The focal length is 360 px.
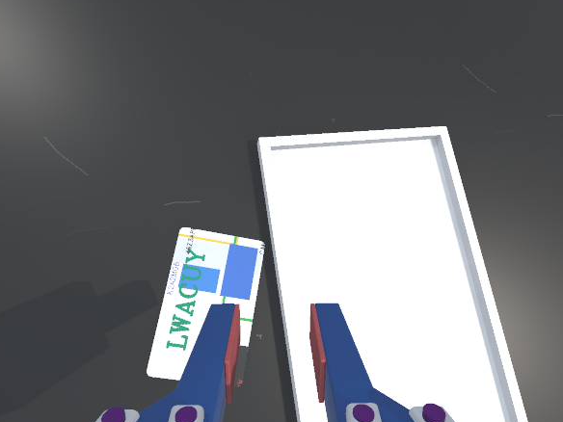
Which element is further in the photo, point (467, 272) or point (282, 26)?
point (282, 26)

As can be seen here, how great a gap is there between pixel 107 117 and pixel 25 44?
72 millimetres

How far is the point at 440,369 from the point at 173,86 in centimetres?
25.7

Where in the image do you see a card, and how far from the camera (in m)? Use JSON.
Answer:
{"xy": [200, 285], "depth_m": 0.218}

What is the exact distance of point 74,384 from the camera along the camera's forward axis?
19.5cm

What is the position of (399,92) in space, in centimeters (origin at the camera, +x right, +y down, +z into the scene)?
(9.3, -9.3, 27.9)

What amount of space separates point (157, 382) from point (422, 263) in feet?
0.594

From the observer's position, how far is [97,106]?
232mm

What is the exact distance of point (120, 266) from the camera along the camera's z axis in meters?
0.213

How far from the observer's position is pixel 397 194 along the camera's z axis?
0.255 m

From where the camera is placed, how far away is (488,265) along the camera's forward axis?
258 millimetres

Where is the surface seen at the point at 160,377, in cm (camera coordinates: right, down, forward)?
(-6.7, 9.3, 20.3)

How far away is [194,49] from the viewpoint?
25.5 cm

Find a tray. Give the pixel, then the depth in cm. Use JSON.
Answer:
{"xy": [388, 272], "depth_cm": 24.0}

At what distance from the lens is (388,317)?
233 mm

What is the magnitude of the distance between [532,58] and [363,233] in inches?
9.26

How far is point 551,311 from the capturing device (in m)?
0.259
